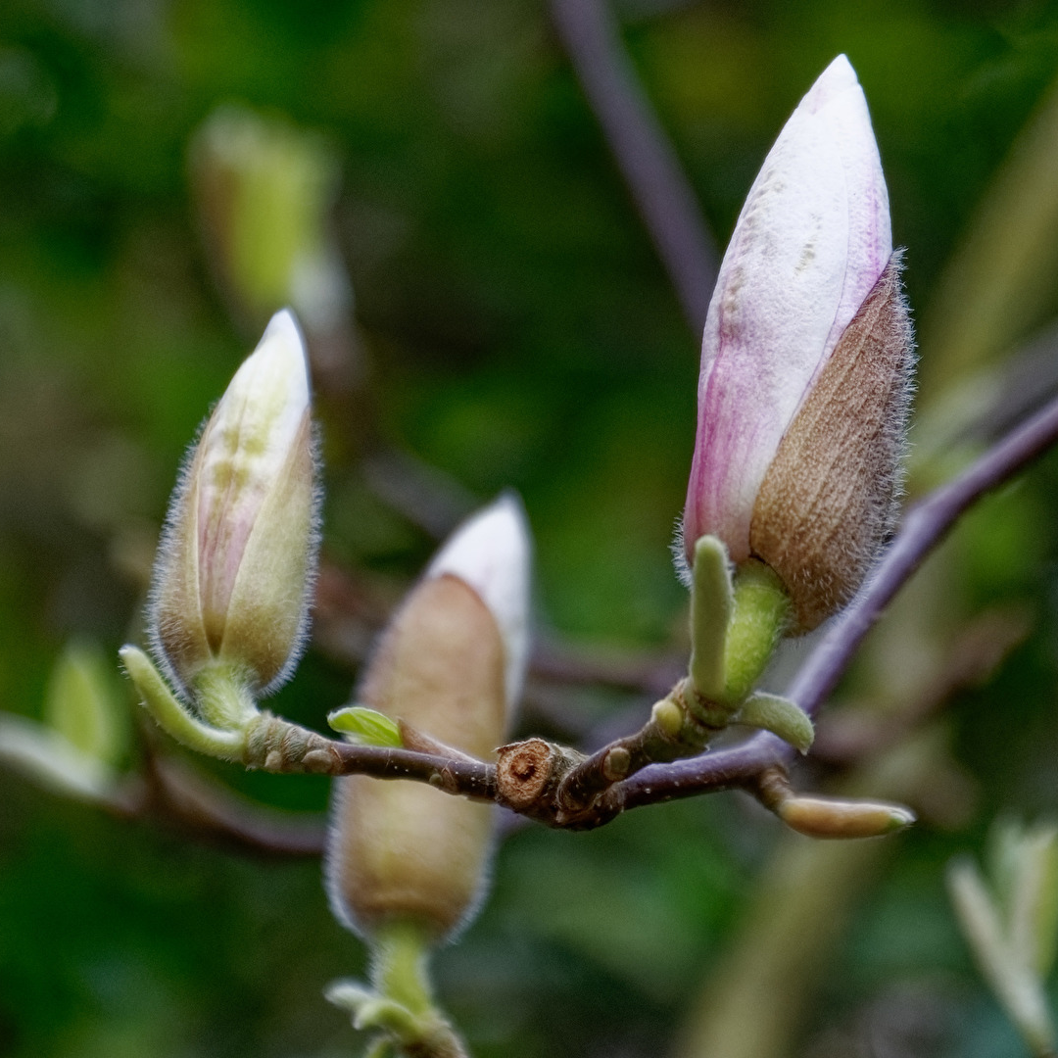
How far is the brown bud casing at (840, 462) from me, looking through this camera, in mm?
Around 223 millimetres.
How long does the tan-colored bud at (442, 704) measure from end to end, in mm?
Approximately 50 millimetres.
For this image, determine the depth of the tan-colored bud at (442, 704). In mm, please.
It's 262 millimetres away.
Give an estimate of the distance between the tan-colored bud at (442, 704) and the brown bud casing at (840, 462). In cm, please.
Just about 6.1 centimetres.
